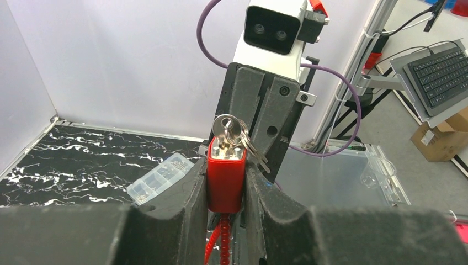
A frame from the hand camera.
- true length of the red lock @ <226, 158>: 3.4cm
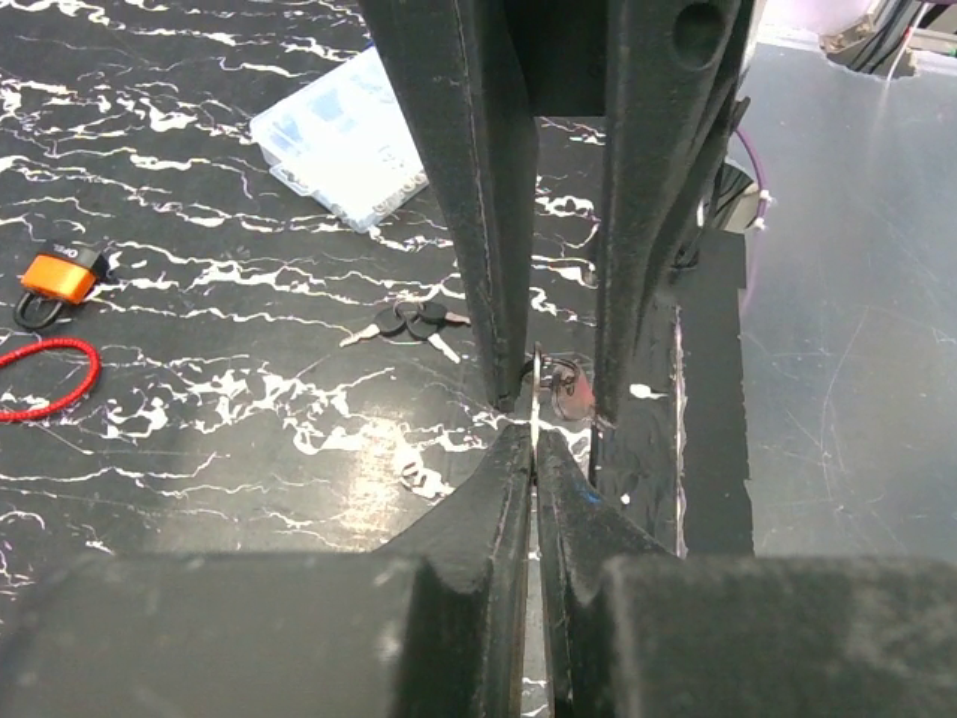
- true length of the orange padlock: 7.6cm
